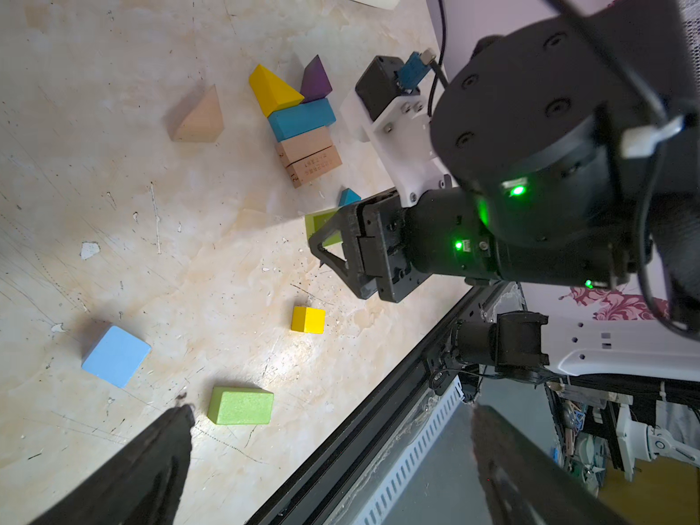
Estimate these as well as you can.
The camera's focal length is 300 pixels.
Where, left or right, would the bare wood wedge at (199, 117) be in a left-right mirrored copy of the picture?
=> right
If the purple wedge at (315, 81) is going to bump into the bare wood wedge at (199, 117) by moving sideways, it has to move which way in the picture, right or left?
=> left
